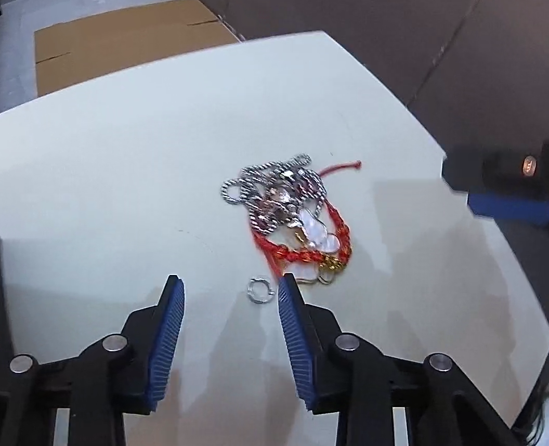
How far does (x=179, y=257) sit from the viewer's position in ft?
0.484

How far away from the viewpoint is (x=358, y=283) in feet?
0.551

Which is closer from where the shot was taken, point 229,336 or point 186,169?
point 229,336

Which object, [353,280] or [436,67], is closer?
[353,280]

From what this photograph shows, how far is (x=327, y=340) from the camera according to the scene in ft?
0.282

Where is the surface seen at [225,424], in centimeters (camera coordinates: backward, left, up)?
(-11.9, 1.8, -8.9)

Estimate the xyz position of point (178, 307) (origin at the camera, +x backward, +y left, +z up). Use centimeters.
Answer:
(-10.8, 3.4, -3.1)

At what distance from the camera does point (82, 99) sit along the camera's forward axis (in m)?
0.171

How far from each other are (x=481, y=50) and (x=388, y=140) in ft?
1.395

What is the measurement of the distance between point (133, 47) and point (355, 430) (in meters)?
1.093

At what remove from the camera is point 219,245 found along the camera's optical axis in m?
0.156

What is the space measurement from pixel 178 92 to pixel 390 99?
0.581ft

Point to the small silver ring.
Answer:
[261, 289]

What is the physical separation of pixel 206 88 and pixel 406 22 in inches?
21.40

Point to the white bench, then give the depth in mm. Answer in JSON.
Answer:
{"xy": [124, 160], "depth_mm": 161}

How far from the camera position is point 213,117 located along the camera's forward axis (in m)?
0.192

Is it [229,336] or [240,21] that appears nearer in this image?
[229,336]

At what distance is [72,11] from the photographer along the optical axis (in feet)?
2.871

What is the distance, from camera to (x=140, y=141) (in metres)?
0.169
